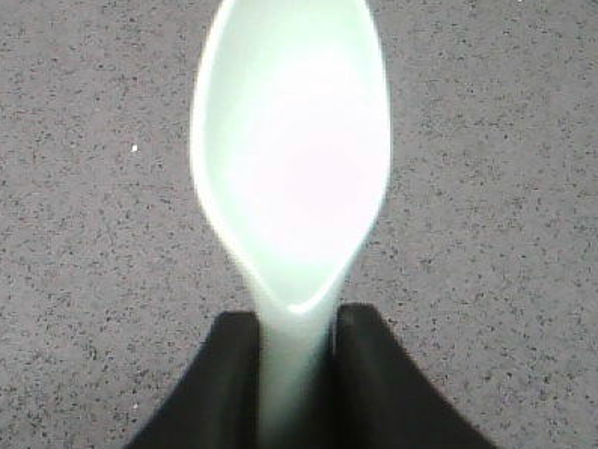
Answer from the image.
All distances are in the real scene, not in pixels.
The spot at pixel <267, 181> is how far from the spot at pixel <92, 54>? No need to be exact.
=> 411 millimeters
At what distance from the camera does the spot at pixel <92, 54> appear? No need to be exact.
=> 496 millimeters
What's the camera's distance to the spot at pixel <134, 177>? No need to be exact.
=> 457 millimeters
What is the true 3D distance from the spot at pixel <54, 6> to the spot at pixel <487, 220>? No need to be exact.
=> 328 millimeters
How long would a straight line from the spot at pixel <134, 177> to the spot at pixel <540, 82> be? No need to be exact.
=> 288 millimeters
